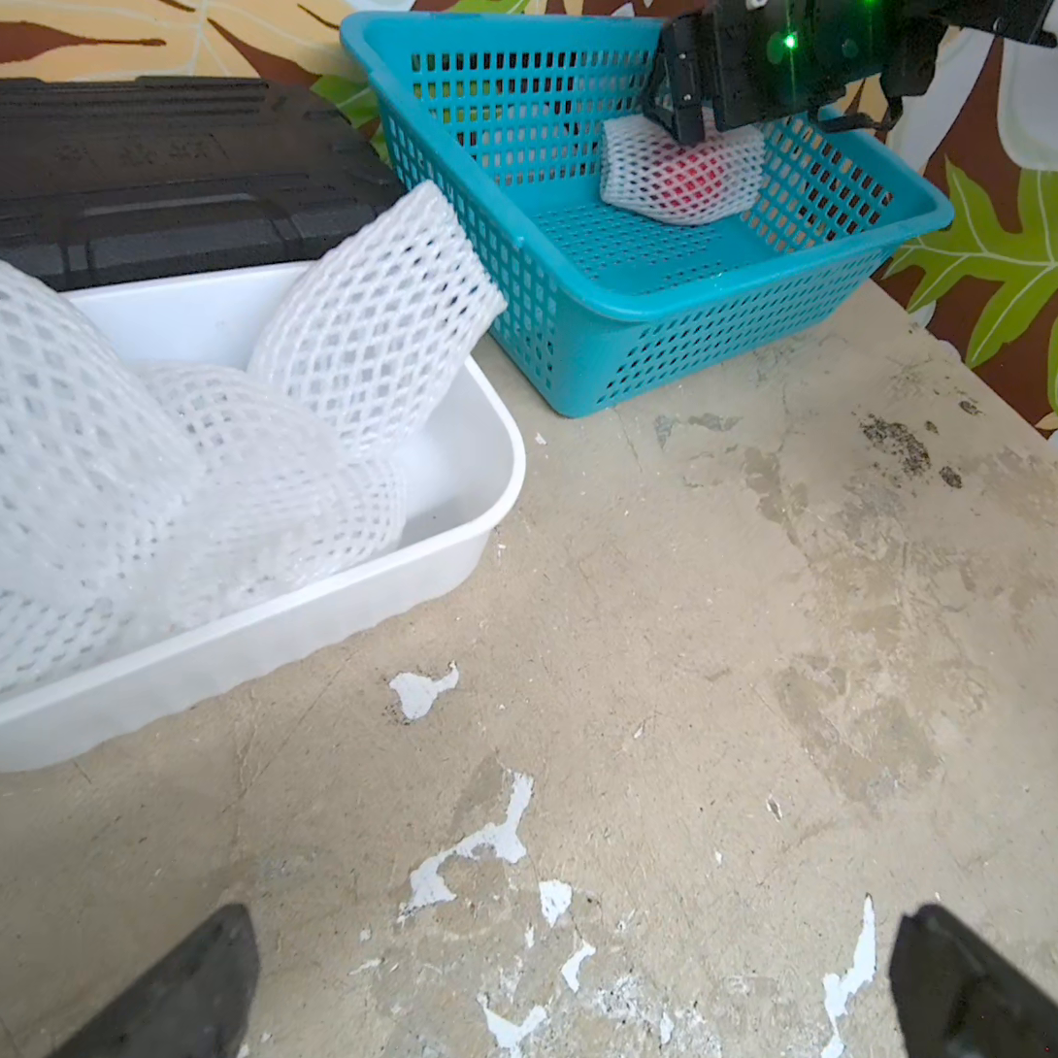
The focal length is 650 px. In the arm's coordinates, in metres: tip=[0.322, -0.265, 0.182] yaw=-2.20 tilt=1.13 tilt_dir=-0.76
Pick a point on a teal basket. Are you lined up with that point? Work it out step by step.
Teal basket: at (601, 317)
Going straight down, the gripper lands at: (452, 1034)
Error right in the image ≈ 0.028 m
Error up in the image ≈ 0.260 m
Image right, in the arm's axes = (cos(yaw), sin(yaw)) = (cos(-2.20), sin(-2.20)) = (-0.589, -0.808)
Image up, in the arm's axes = (-sin(yaw), cos(yaw)) = (0.808, -0.589)
Move = error right * image right + error up * image up = 0.028 * (-0.589, -0.808) + 0.260 * (0.808, -0.589) = (0.194, -0.176) m
Target = tip + move = (0.322, -0.265) + (0.194, -0.176) = (0.516, -0.441) m
Length of the move = sqrt(0.194^2 + (-0.176)^2) = 0.262 m
Lined up (within 0.02 m)? 0.262 >= 0.02, so no
